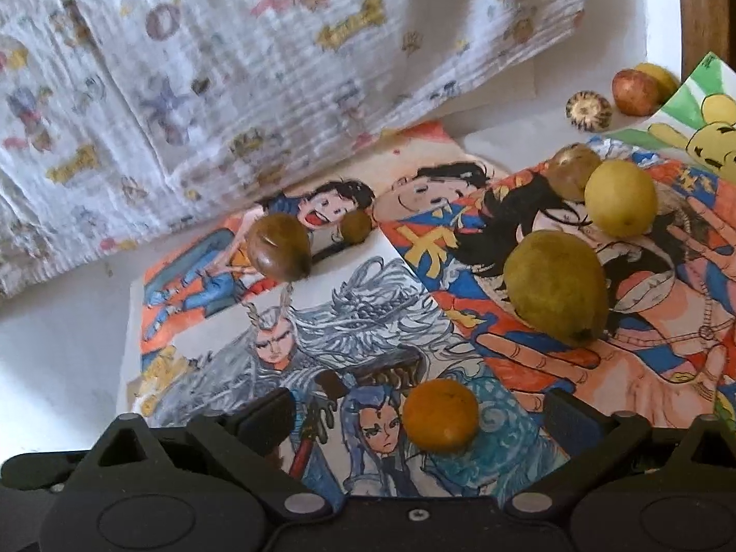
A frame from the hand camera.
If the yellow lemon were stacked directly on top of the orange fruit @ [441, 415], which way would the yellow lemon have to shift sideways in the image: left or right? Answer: left
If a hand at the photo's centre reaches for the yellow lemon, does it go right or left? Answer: right
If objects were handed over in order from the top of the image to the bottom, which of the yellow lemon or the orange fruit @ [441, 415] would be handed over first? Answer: the yellow lemon
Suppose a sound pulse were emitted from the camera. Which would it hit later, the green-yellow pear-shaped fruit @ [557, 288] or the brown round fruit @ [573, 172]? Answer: the brown round fruit
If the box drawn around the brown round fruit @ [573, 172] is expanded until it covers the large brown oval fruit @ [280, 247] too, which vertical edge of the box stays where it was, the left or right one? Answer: right
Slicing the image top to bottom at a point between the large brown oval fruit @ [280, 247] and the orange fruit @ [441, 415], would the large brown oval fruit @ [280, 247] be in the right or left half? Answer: left
